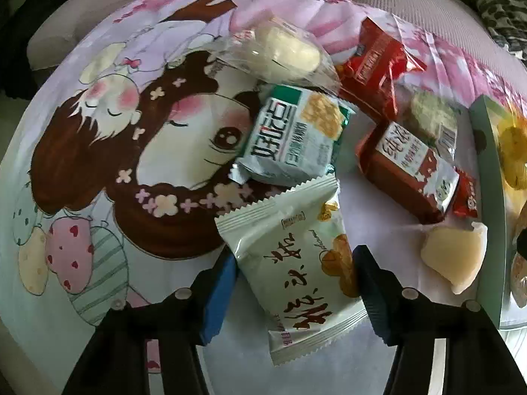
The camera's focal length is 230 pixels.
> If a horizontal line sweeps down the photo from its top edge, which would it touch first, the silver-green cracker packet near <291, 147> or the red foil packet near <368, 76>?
the red foil packet
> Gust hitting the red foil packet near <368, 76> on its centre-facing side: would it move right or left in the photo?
right
